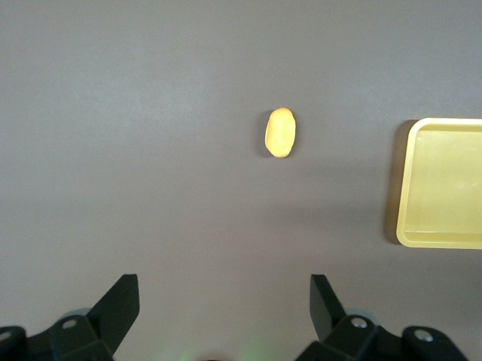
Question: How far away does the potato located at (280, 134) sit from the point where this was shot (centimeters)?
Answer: Approx. 53.9 cm

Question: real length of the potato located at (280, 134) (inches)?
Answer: Approx. 3.7 in

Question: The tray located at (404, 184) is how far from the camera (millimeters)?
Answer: Approx. 581 mm

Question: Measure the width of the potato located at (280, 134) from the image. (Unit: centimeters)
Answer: Approx. 5.6 cm

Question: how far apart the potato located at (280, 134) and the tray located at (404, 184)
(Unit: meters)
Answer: Approx. 0.273 m

